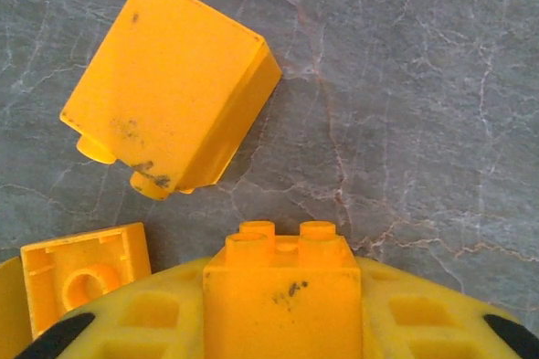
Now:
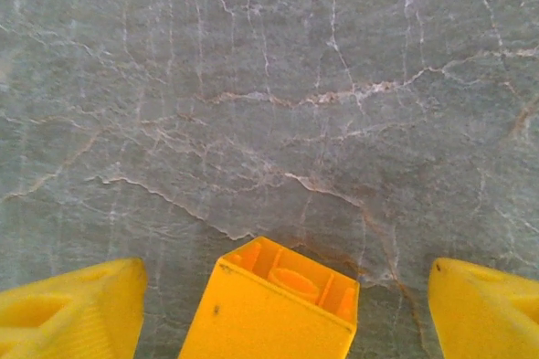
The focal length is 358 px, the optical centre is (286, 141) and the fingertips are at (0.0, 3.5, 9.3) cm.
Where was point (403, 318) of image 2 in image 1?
[316, 109]
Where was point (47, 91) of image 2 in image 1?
out of view
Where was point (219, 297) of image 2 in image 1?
[140, 6]
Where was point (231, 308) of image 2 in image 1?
[150, 15]
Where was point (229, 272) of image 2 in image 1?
out of view
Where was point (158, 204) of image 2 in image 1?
out of view
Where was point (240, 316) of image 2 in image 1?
[158, 22]
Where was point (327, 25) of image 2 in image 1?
out of view
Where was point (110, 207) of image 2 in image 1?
out of view
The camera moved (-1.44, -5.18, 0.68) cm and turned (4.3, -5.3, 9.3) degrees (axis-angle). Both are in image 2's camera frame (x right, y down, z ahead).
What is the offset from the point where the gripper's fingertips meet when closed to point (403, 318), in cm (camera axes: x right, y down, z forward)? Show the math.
Same point in image 1: (316, 109)
Lens distortion: small
With the camera's turn undone = (316, 109) rotated by (-4.3, 5.3, -9.3) degrees = (346, 128)
Disparity in y = 128 - 318 = -190 px
Pixels from centre = 128 - 141 = -13 px
Depth = (focal length × move down - pixels from centre × move ahead) / disparity = (358 × (-5.18) - (-13) × 0.68) / (-190) = (-1854.44 - (-8.84)) / (-190) = -1845.6 / (-190) = 9.7 cm
Right of the camera = (x - centre x) × depth / focal length = (403 - 286) × 9.7 / 358 = 3.2 cm
Down from the camera = (y - centre y) × depth / focal length = (318 - 141) × 9.7 / 358 = 4.8 cm
Offset = (right, down, depth) - fingertips = (3.2, 4.8, 9.7) - (0.0, 3.5, 9.3) = (3.2, 1.3, 0.4) cm
Would the fingertips close on that exact spot? maybe
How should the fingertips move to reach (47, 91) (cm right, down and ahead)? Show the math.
Same point in image 1: out of view, so can't triangulate
Estimated depth ≈ 13.0 cm
Right of the camera = (x - centre x) × depth / focal length = (47 - 286) × 13.0 / 358 = -8.7 cm
Down from the camera = (y - centre y) × depth / focal length = (91 - 141) × 13.0 / 358 = -1.8 cm
Offset = (right, down, depth) - fingertips = (-8.7, -1.8, 13.0) - (0.0, 3.5, 9.3) = (-8.7, -5.3, 3.7) cm
Would the fingertips close on that exact spot? no
